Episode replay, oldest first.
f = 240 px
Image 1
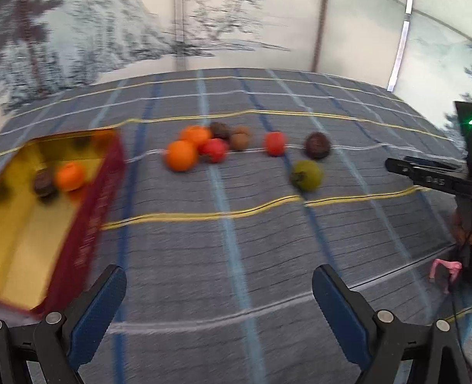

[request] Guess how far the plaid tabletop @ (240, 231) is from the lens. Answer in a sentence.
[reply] Seen from the camera, the plaid tabletop @ (240, 231) lies at a depth of 22.9 cm.
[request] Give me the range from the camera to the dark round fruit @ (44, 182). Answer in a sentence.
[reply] The estimated depth of the dark round fruit @ (44, 182) from the camera is 22.8 cm.
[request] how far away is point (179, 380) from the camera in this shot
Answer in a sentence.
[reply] As far as I can tell, point (179, 380) is 12.7 cm from the camera.
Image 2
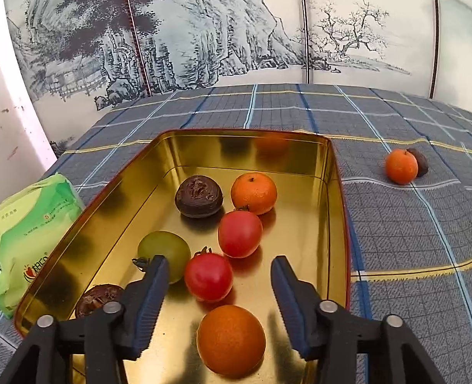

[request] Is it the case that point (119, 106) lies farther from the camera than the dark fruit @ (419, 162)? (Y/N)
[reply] Y.
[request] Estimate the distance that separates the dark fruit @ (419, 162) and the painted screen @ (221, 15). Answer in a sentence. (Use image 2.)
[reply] The real-world distance between the dark fruit @ (419, 162) and the painted screen @ (221, 15) is approximately 60.2 cm.
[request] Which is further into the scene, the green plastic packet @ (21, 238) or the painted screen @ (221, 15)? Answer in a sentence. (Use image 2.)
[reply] Out of the green plastic packet @ (21, 238) and the painted screen @ (221, 15), the one further from the camera is the painted screen.
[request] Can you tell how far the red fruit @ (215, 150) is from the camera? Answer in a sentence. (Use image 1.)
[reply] Looking through the camera, the red fruit @ (215, 150) is about 28.6 cm away.
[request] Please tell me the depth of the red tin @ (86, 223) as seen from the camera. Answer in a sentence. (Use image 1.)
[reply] Measured from the camera, the red tin @ (86, 223) is 18.2 cm away.
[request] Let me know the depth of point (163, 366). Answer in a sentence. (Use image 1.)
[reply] Point (163, 366) has a depth from the camera of 13.4 cm.
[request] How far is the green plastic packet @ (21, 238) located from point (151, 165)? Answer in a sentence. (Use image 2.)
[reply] A straight line from the green plastic packet @ (21, 238) to point (151, 165) would be 14.5 cm long.
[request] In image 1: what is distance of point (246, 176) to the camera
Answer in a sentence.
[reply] Looking through the camera, point (246, 176) is about 28.6 cm away.
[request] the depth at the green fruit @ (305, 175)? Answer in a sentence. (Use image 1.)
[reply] From where the picture was taken, the green fruit @ (305, 175) is about 25.6 cm away.
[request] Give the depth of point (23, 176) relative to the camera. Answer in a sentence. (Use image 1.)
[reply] The photo places point (23, 176) at a depth of 24.5 cm.
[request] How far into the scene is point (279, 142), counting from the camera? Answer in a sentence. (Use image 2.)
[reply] Point (279, 142) appears at a camera distance of 22.4 cm.
